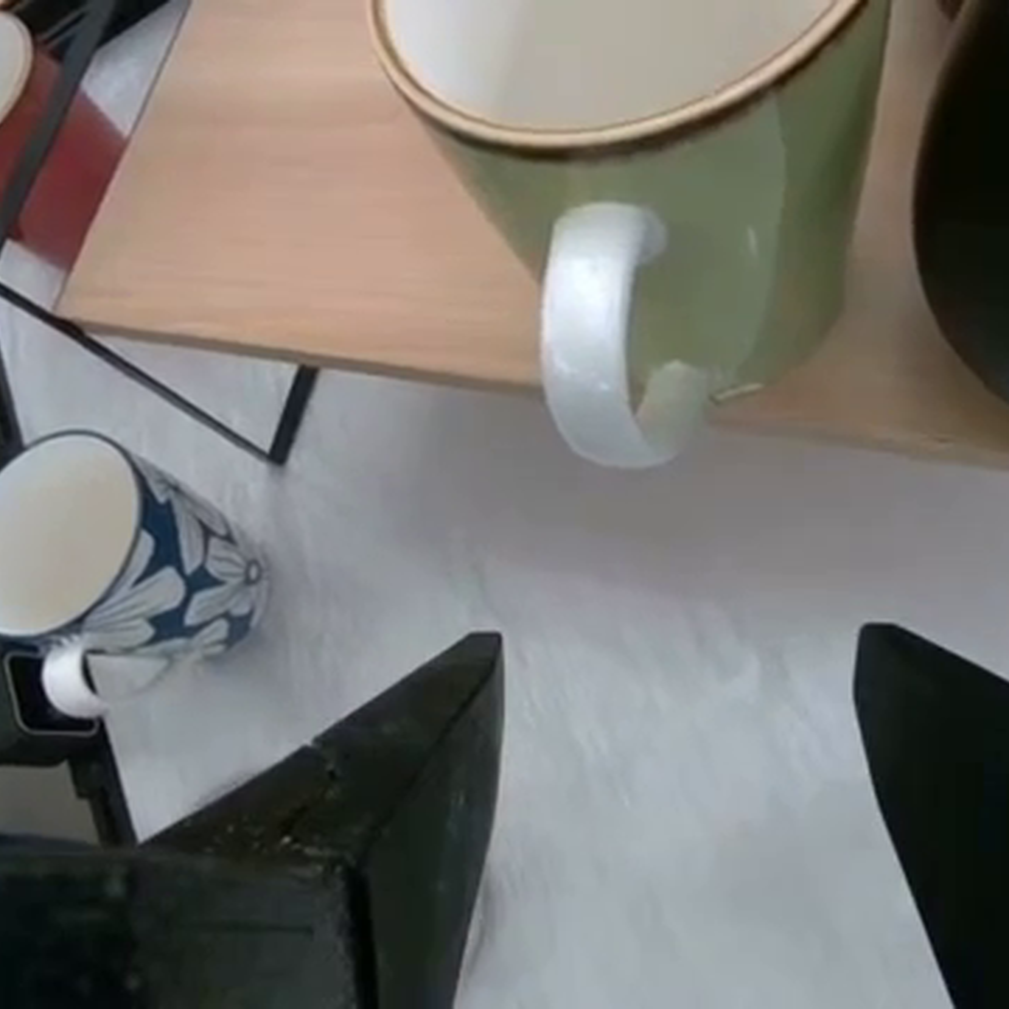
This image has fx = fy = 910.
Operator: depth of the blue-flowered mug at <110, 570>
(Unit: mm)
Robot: roughly 333 millimetres
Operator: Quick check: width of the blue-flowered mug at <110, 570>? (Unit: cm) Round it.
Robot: roughly 10 centimetres
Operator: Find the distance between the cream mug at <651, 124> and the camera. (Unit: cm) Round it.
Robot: roughly 14 centimetres
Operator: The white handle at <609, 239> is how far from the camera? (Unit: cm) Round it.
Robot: roughly 15 centimetres
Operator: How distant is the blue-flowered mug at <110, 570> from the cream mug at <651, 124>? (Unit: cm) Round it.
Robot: roughly 28 centimetres
